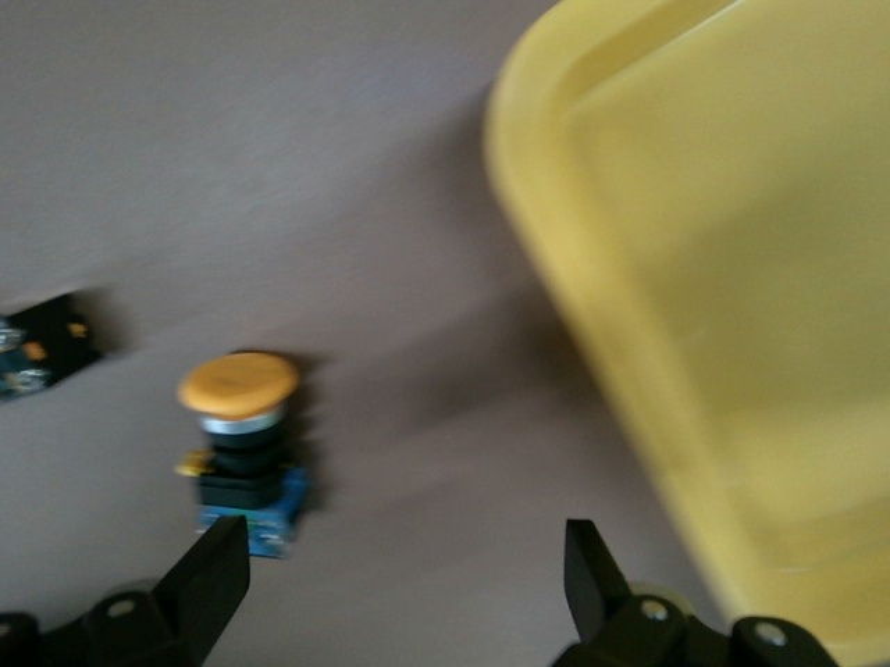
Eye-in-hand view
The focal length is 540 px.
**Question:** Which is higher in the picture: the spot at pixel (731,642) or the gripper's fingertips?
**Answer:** The gripper's fingertips

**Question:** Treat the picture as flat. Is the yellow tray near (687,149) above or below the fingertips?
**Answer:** Above

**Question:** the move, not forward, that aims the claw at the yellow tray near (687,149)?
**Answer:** Right: 9.0 cm and up: 11.9 cm

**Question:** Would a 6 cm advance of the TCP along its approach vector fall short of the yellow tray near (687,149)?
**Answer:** No

